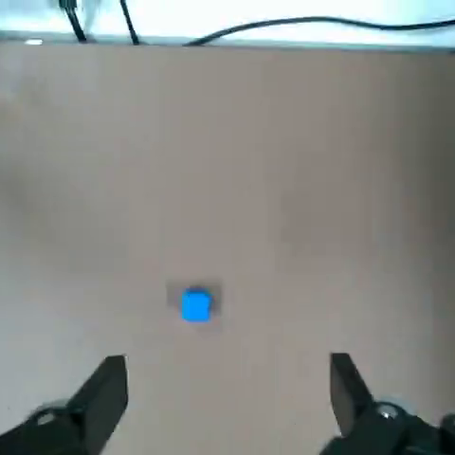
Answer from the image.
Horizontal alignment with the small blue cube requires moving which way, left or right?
Left.
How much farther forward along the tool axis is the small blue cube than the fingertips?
14.6 centimeters.
